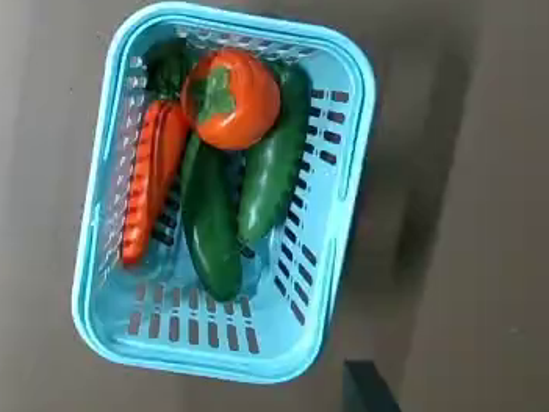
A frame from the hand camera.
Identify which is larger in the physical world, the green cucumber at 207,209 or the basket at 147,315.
The basket.

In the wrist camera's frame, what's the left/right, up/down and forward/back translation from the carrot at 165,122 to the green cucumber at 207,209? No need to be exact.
Right by 4 cm / down by 8 cm / forward by 2 cm.

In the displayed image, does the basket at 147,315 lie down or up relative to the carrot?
Down.

